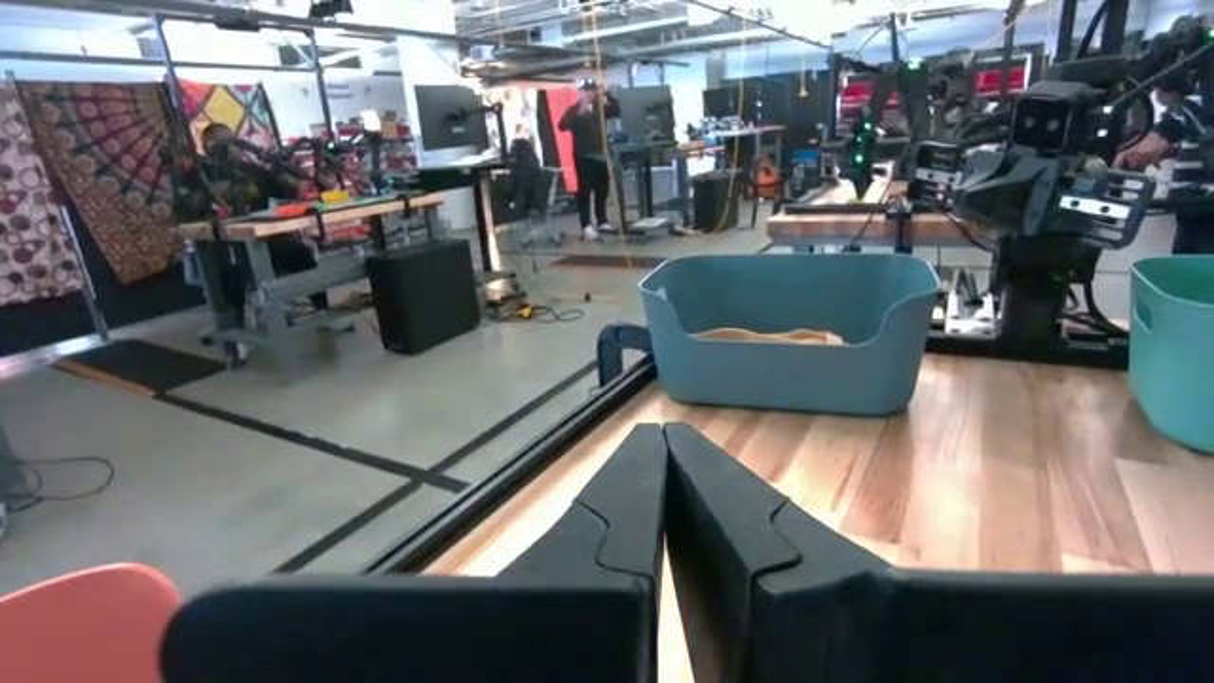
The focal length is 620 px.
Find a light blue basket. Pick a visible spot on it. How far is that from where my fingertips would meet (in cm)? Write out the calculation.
Where the fingertips would meet: at (667, 454), depth ≈ 11.0 cm
Light blue basket: at (858, 295), depth ≈ 67.2 cm
Forward = object depth − fingertip depth = 67.2 − 11.0 = 56.2 cm
Right of the fingertips ≈ 26.1 cm
Down from the fingertips ≈ -7.6 cm
Total distance = √(forward² + right² + down²) = √(56.2² + 26.1² + (-7.6)²) = 62.4 cm
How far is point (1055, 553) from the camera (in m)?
0.37
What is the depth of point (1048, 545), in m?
0.38
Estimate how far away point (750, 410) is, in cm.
59.6
